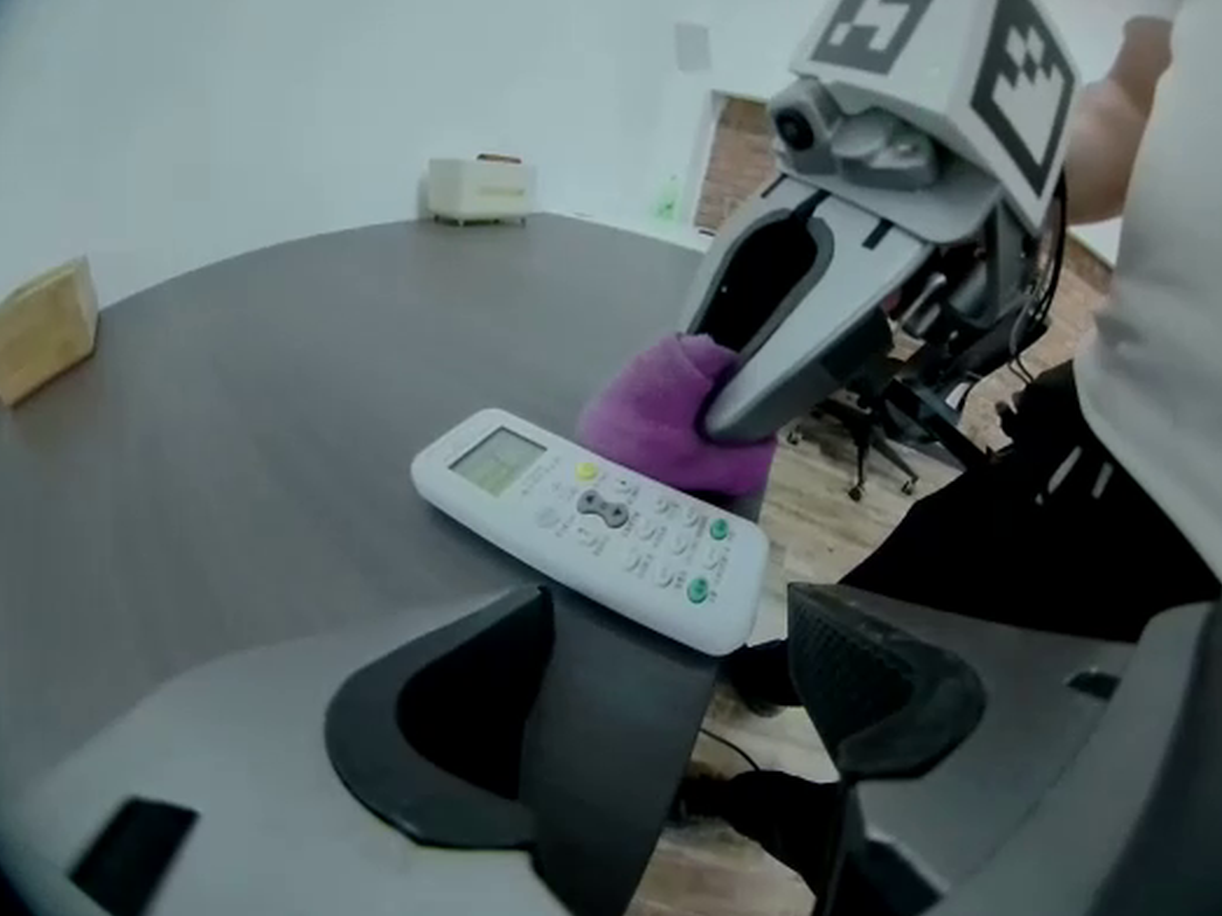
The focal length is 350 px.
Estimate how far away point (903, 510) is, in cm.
137.7
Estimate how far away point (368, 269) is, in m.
0.312
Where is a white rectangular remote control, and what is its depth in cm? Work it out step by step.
Position in the image: (592, 522)
Opposite edges: (564, 586), (618, 466)
Span in pixels = √((618 − 564)² + (586 − 466)²) = 132 px
Real span ≈ 4.4 cm
Depth = focal length × real span ÷ span in pixels = 350 × 4.4 ÷ 132 = 11.7 cm
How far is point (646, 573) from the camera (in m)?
0.108
